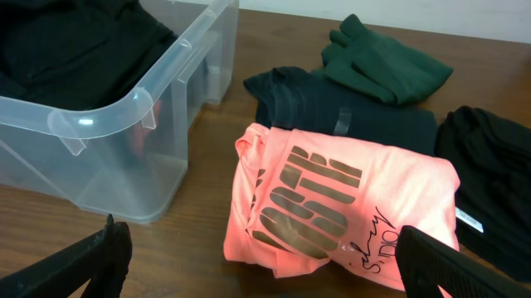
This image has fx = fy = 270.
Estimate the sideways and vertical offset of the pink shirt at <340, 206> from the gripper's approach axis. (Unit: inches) 2.3 to the right, then 2.1 down
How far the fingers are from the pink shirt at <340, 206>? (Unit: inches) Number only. 4.8
